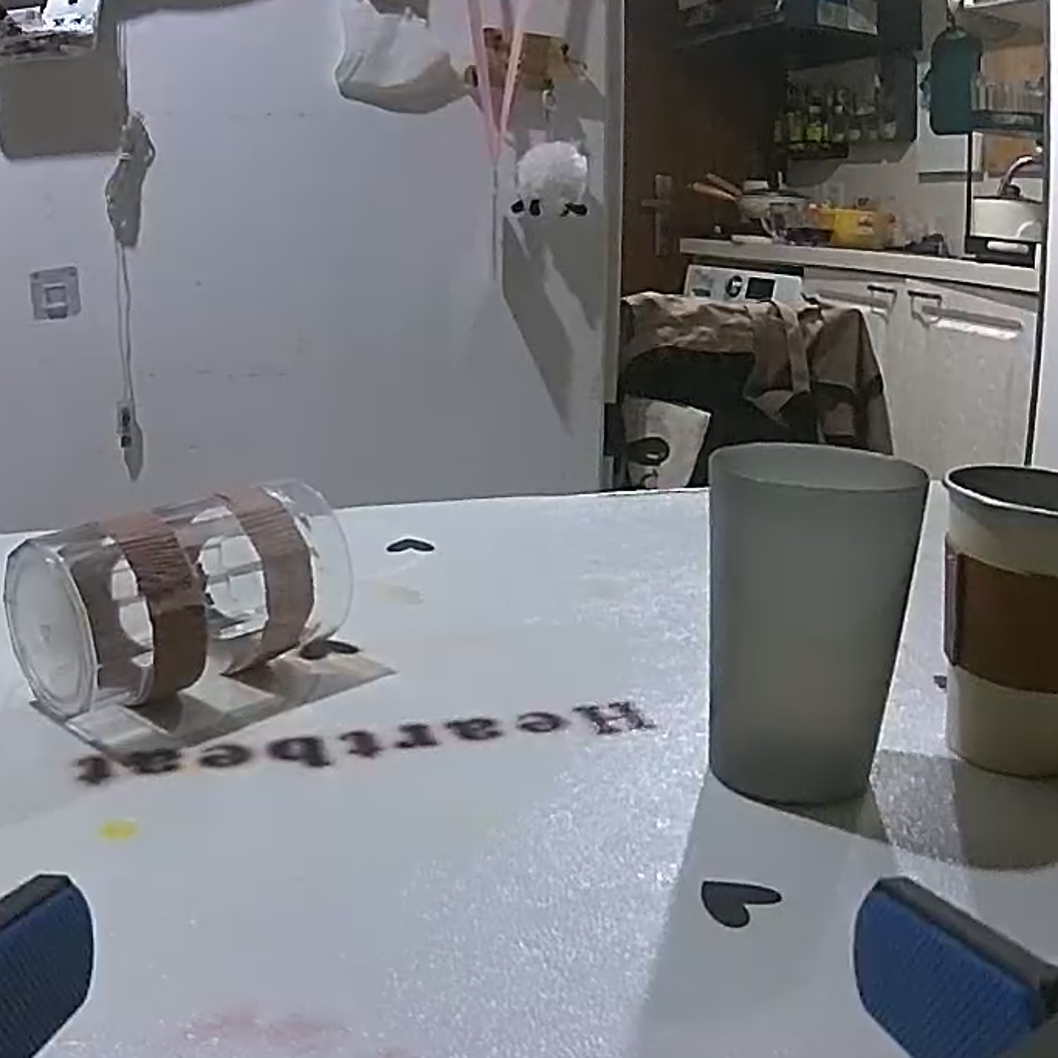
Find the cup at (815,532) in the camera frame (x right, y forward, z up) and report its coordinates in millimetres. Answer: [109, 356, 27]
